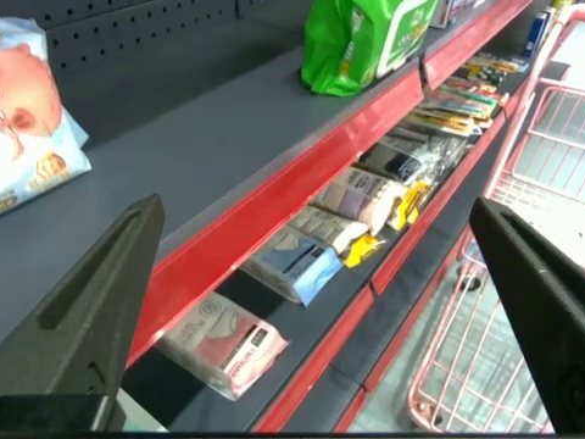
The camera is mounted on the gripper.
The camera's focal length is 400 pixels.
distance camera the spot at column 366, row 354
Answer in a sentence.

The depth of the spot at column 366, row 354 is 109.7 cm.

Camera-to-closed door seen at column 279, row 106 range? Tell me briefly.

The camera can't see the closed door from here.

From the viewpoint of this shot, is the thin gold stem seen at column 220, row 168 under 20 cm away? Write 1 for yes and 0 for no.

I can't find the thin gold stem in this picture.

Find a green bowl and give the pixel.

There isn't a green bowl in this view.

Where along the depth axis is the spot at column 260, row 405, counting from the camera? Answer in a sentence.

The spot at column 260, row 405 is at a depth of 60.8 cm.

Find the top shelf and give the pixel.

column 180, row 159

